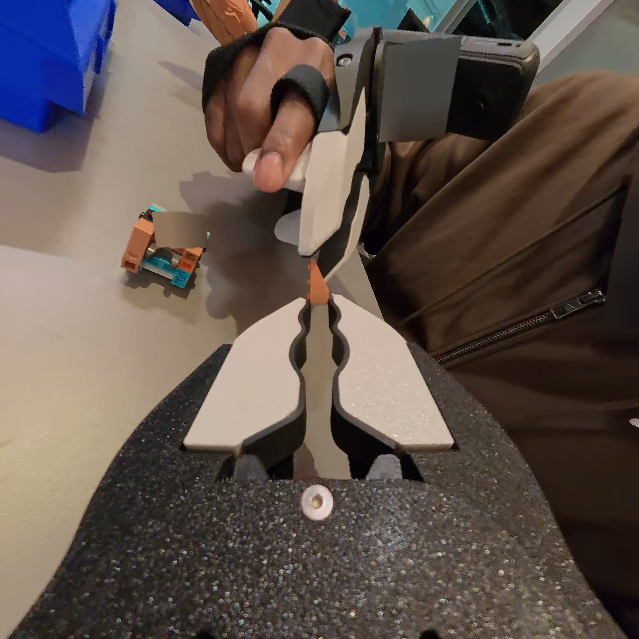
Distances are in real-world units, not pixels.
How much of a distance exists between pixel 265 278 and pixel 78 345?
0.426ft

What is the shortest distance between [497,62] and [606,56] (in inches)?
91.20

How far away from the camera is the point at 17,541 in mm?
86

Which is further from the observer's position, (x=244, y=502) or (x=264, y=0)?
(x=264, y=0)

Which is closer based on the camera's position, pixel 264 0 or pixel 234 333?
pixel 234 333

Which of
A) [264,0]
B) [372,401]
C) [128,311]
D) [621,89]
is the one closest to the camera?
[372,401]

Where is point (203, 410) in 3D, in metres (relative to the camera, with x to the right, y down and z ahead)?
(-0.031, 0.024, 0.071)

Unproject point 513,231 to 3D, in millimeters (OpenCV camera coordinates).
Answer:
(186, -85, 257)

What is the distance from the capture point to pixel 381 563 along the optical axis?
42 mm

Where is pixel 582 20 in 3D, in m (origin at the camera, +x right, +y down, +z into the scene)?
(1.377, -1.566, 1.404)

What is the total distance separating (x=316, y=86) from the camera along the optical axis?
0.127m

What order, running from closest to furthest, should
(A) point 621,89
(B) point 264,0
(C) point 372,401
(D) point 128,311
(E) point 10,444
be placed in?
(C) point 372,401
(E) point 10,444
(D) point 128,311
(A) point 621,89
(B) point 264,0

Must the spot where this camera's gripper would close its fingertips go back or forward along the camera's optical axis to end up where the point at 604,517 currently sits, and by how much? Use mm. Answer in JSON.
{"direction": "forward", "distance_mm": 35}

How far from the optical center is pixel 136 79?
0.842 feet

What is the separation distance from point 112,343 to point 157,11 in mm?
513

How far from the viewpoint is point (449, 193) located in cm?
30.0

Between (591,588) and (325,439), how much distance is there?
0.685ft

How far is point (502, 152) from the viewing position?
26.9cm

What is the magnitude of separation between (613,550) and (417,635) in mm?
253

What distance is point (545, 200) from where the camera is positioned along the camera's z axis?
24.5 cm

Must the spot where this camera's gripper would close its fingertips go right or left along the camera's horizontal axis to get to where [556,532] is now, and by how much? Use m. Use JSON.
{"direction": "right", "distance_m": 0.044}

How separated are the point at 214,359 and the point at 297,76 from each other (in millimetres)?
133

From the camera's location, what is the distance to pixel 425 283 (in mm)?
304

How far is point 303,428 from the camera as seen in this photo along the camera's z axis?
7.6 cm

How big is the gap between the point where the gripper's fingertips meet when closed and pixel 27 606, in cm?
14.5

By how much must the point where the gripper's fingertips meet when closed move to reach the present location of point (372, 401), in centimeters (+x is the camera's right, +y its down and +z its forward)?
(1.5, 3.2, -7.0)

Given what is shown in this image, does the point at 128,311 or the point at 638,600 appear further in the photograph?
the point at 638,600
